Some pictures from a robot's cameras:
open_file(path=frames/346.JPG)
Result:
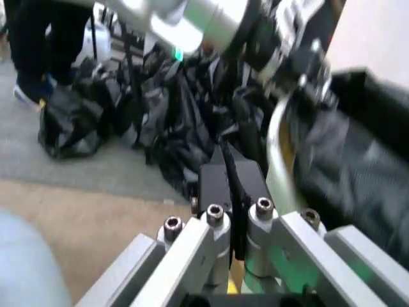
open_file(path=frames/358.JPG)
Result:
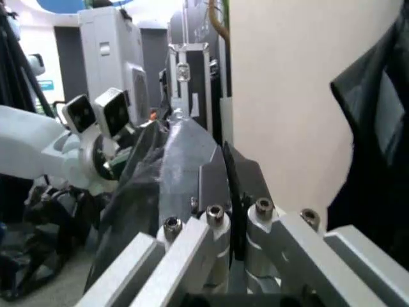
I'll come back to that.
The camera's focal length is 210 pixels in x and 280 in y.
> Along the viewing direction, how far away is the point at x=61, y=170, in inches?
15.9 inches
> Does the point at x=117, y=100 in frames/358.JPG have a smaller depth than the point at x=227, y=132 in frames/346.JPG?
Yes
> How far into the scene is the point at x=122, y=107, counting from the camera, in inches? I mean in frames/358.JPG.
12.5 inches
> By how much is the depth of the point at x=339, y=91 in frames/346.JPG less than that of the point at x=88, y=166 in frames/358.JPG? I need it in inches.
4.5 inches
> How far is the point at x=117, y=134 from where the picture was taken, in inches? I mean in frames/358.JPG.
12.6 inches
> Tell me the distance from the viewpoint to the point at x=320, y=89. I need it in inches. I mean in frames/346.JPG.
10.1 inches
